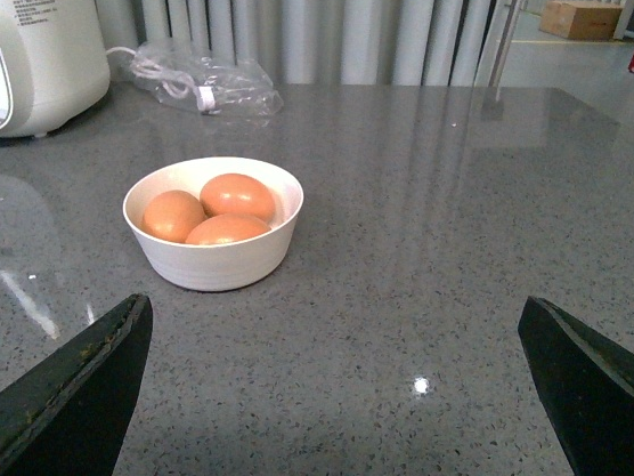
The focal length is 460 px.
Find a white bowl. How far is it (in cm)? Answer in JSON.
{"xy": [220, 267], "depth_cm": 27.0}
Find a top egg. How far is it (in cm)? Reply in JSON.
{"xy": [228, 193], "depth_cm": 32.7}
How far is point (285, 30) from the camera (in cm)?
69.9
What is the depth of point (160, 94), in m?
0.633
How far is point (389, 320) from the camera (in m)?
0.272
